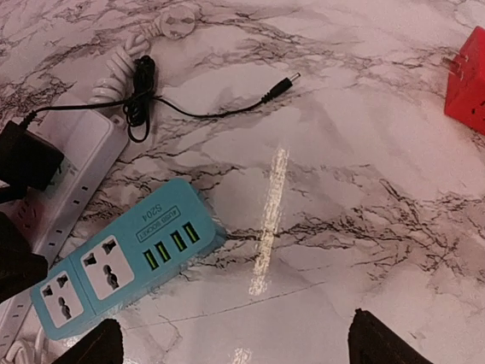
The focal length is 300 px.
are your jaws left of the teal power strip seen at [149, 244]? no
If the robot picked up the teal power strip seen at [149, 244], would it need to carry it left or right to reach the black charger plug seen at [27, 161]? left
Judging by the photo, is the white power strip seen at [90, 140] left of the gripper fingertips or right of them? left
Across the image, toward the teal power strip seen at [149, 244], which way does the red cube socket need to go? Left or right? left
Which vertical direction in image space decreases the gripper's distance from the red cube socket? up
To put the red cube socket at the teal power strip seen at [149, 244], which way in the frame must it move? Answer with up or down. down
